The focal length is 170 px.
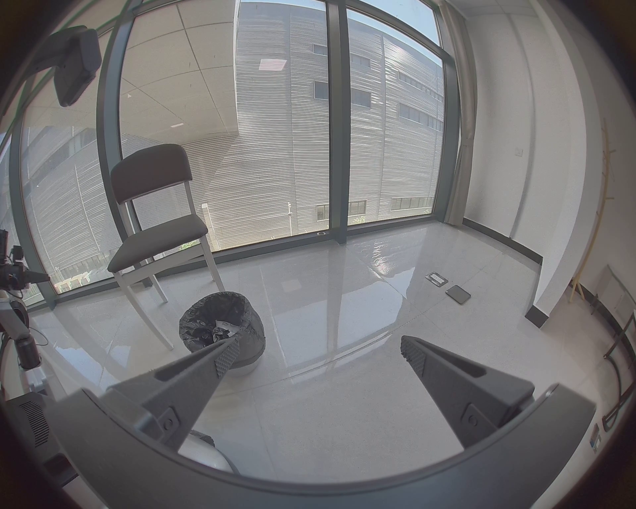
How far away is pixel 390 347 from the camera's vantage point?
605 mm

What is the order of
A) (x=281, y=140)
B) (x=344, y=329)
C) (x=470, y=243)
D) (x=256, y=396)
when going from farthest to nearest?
(x=470, y=243) > (x=281, y=140) > (x=344, y=329) > (x=256, y=396)

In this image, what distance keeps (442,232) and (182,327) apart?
2147mm

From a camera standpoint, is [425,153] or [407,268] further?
[425,153]

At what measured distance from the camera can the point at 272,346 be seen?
62.7cm

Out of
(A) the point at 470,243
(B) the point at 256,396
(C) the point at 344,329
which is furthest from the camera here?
(A) the point at 470,243

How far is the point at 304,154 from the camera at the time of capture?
3.623 ft

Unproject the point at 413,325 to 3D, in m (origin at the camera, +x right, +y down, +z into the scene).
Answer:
(0.436, 0.320, 0.681)

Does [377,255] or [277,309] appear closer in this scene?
[277,309]

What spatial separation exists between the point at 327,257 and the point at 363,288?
369mm

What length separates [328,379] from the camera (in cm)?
51.5

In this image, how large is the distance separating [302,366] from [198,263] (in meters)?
0.995

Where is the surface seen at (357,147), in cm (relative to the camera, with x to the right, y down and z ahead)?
(32.0, -84.0, 120.2)

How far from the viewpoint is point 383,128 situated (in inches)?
47.10

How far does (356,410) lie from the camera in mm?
414

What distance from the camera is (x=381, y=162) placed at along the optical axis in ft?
4.404

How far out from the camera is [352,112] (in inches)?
41.34

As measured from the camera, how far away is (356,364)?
1.823 feet

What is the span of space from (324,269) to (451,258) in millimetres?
1011

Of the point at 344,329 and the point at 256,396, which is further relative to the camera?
the point at 344,329

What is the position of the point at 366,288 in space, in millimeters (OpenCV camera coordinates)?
(274, 183, 915)

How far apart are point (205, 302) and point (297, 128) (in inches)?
45.48

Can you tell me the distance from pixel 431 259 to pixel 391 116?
1.248 meters
